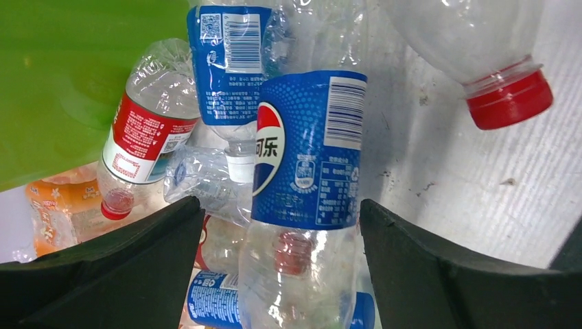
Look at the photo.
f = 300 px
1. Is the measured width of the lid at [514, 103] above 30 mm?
no
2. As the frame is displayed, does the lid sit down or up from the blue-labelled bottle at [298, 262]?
up
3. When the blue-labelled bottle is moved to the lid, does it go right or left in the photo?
right
